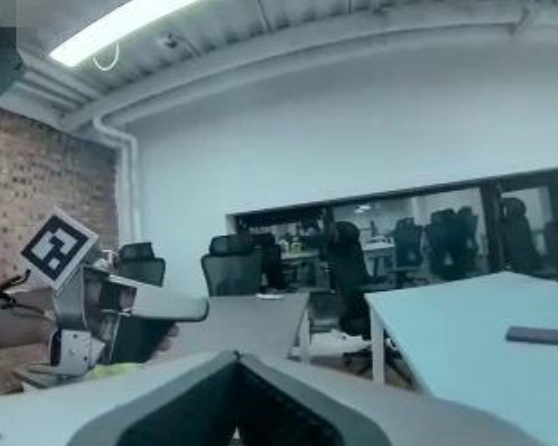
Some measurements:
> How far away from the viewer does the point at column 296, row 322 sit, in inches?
It's 41.6 inches away.
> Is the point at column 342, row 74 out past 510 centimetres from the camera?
No.
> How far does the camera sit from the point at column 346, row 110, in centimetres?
Looks like 232.8 centimetres.
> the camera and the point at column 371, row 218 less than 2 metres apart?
No.
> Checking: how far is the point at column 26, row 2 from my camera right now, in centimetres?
Its depth is about 89.1 centimetres.
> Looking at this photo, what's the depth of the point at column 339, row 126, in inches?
Maybe 92.0 inches.
